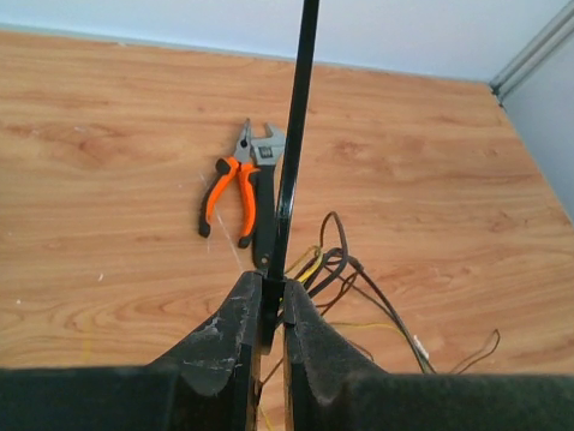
Prompt: So which is further, pixel (380,143) or pixel (106,354)?
Response: pixel (380,143)

Prompt: So which is further, pixel (147,352) or pixel (454,293)?
Response: pixel (454,293)

Prompt: So which is further, pixel (35,99) or pixel (362,213)?
Response: pixel (362,213)

Prompt: I need to know if pixel (125,351) is closer than 60 cm to the camera. True or false?
Response: true

